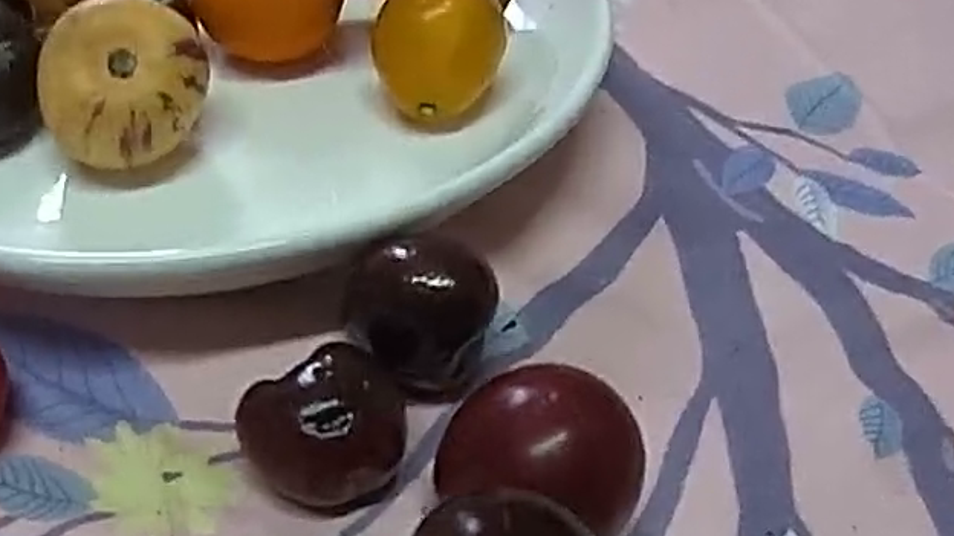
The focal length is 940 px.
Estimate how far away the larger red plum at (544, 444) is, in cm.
17.4
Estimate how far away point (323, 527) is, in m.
0.182
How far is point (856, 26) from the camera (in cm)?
35.1
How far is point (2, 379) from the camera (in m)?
0.177
